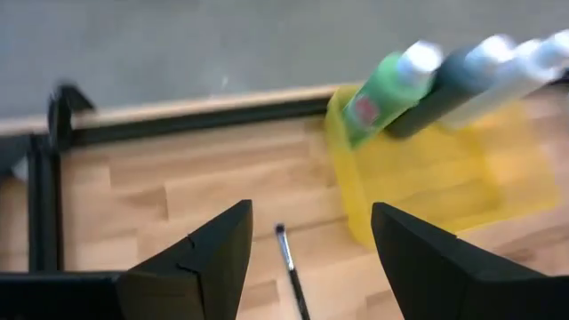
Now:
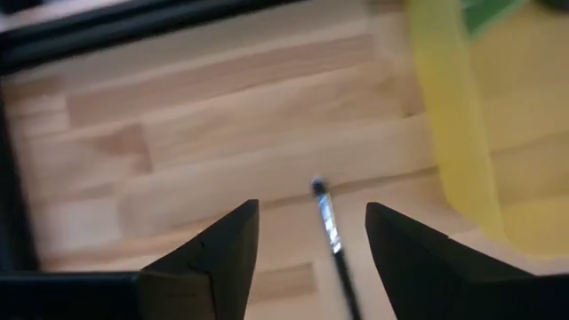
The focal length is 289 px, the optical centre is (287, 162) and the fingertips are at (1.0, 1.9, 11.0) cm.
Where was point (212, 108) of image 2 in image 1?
[213, 179]
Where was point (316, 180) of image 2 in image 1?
[278, 224]
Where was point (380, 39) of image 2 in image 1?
[312, 145]
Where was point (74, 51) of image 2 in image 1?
[117, 139]
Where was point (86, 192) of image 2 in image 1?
[115, 234]
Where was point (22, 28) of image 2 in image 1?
[86, 125]
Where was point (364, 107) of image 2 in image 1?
[304, 181]
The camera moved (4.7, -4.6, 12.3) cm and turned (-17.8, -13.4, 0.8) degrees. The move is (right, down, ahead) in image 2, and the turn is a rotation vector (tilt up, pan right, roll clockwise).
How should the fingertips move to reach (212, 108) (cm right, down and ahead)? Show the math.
Match in image 1: (213, 179)
Lens distortion: small
With the camera's turn undone = (213, 179) rotated by (17.8, 13.4, -0.8) degrees = (281, 89)
Shift in x = 281 - 212 = 69 px
Pixels from centre = 281 - 287 = -6 px
Depth = (focal length · move right - pixels from centre · move ahead) / shift = (289 · 4.7 - (-6) · 12.3) / 69 = (1358.3 - (-73.8)) / 69 = 1432.1 / 69 = 20.8 cm
Right of the camera = (x - centre x) · depth / focal length = (212 - 287) · 20.8 / 289 = -5.4 cm
Down from the camera = (y - centre y) · depth / focal length = (108 - 162) · 20.8 / 289 = -3.9 cm
From the fingertips = (right, down, depth) - fingertips = (-5.4, -3.9, 20.8) - (1.0, 1.9, 11.0) = (-6.4, -5.8, 9.8) cm
Would the fingertips close on that exact spot? no
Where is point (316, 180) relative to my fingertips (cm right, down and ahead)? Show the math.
Match in image 1: (278, 224)
Lens distortion: small
With the camera's turn undone = (278, 224) rotated by (17.8, 13.4, -0.8) degrees = (347, 133)
Shift in y = 133 - 180 = -47 px
Pixels from centre = 133 - 162 = -29 px
Depth = (focal length · move down - pixels from centre · move ahead) / shift = (289 · (-4.6) - (-29) · 12.3) / (-47) = (-1329.4 - (-356.7)) / (-47) = -972.7 / (-47) = 20.7 cm
Right of the camera = (x - centre x) · depth / focal length = (316 - 287) · 20.7 / 289 = 2.1 cm
Down from the camera = (y - centre y) · depth / focal length = (180 - 162) · 20.7 / 289 = 1.3 cm
From the fingertips = (right, down, depth) - fingertips = (2.1, 1.3, 20.7) - (1.0, 1.9, 11.0) = (1.1, -0.6, 9.7) cm
Would the fingertips close on that exact spot? no
